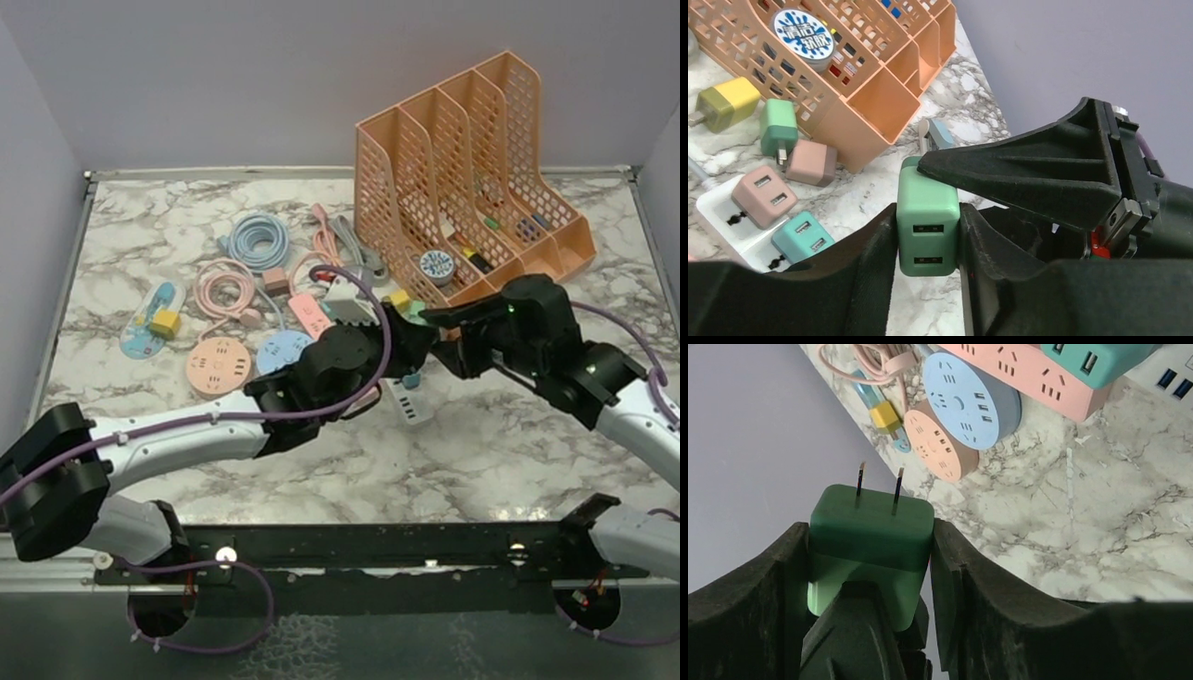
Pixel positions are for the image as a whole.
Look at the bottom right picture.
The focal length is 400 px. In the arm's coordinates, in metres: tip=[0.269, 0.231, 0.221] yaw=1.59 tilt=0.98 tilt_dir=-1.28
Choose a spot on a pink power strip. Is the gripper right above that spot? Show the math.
Pink power strip: at (997, 348)
Where the gripper would land: (1108, 372)
Error right in the image ≈ -0.093 m
Error up in the image ≈ -0.086 m, after correcting for the viewing angle (in raw pixels, the point is above the landing spot)
Image right, in the arm's axes = (cos(yaw), sin(yaw)) = (cos(1.59), sin(1.59)) = (-0.019, 1.000)
Image up, in the arm's axes = (-sin(yaw), cos(yaw)) = (-1.000, -0.019)
Move = error right * image right + error up * image up = -0.093 * (-0.019, 1.000) + (-0.086) * (-1.000, -0.019) = (0.088, -0.091) m
Goal = tip + move = (0.269, 0.231) + (0.088, -0.091) = (0.357, 0.140) m
Length of the move = sqrt(0.088^2 + (-0.091)^2) = 0.127 m
Lined up (within 0.02 m)? 0.127 >= 0.02, so no
